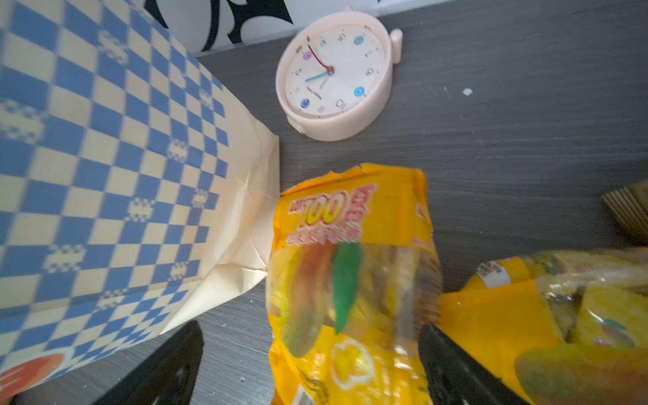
From the wrist cam's point of view, where is the white clock relative to the gripper's aim, horizontally and vertically (inches)? Tell me briefly.
=> 1.1 inches right and 3.9 inches up, then it's aligned.
How far forward is the white clock, measured from the fingertips along where the gripper points (inches)? Tell me briefly.
=> I'd say 8.4 inches.
